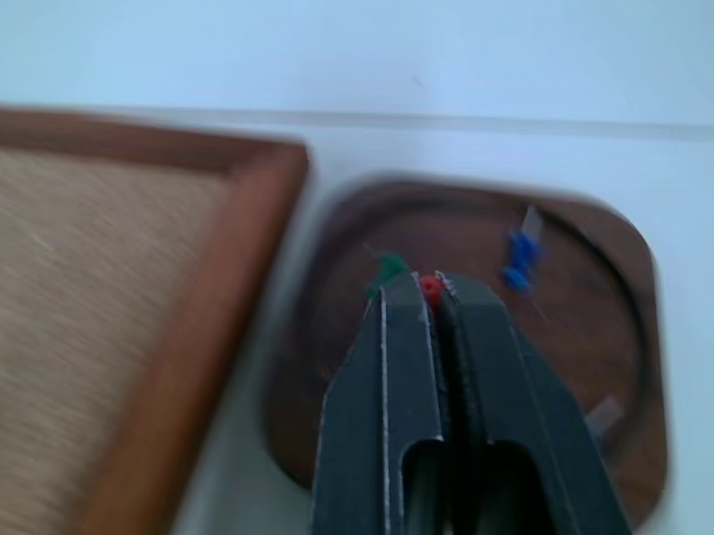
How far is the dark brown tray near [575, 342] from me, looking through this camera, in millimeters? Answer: 134 millimeters
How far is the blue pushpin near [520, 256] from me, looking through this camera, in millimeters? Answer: 148 millimeters
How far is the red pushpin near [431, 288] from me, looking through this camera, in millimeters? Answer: 83 millimeters
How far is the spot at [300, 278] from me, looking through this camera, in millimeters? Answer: 151 millimeters
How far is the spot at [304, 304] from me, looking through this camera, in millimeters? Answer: 142 millimeters
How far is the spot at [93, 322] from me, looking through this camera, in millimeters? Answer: 135 millimeters
